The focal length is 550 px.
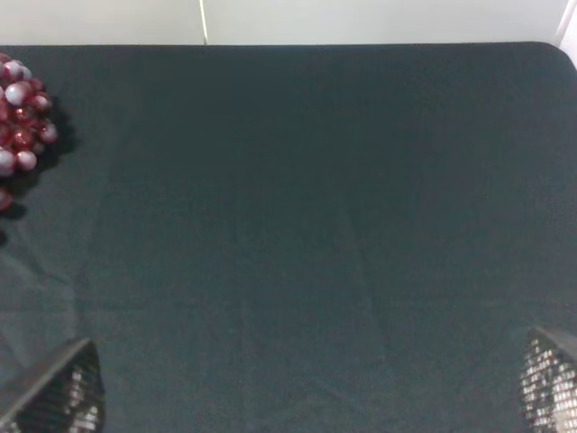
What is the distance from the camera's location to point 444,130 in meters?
0.545

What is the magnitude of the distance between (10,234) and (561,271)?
442 mm

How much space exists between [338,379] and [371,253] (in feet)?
0.365

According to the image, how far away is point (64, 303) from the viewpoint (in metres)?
0.410

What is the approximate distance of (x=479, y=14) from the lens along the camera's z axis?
2.076ft

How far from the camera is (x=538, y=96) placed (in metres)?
0.583

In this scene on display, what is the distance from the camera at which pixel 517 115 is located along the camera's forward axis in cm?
56.1

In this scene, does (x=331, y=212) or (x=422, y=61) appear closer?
(x=331, y=212)

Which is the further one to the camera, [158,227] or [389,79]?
[389,79]

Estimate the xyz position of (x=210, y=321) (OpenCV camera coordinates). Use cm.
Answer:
(-5.8, 7.6, 40.2)

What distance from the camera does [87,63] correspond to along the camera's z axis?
0.606 metres

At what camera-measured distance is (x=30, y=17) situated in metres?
0.605

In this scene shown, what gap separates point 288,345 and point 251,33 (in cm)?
38.7

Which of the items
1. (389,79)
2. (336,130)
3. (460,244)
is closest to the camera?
(460,244)

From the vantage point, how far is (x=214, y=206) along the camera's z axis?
47.5 cm

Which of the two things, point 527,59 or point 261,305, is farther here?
point 527,59

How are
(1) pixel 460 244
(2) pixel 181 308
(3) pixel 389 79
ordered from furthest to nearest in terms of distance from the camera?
1. (3) pixel 389 79
2. (1) pixel 460 244
3. (2) pixel 181 308

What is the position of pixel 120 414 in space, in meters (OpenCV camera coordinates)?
(-0.110, 0.127, 0.357)

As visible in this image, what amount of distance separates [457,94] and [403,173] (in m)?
0.139

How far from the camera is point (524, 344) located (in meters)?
0.394

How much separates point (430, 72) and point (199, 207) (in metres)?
0.308

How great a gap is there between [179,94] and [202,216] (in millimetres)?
173

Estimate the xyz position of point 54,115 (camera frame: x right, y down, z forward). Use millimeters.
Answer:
(-233, -101, 547)
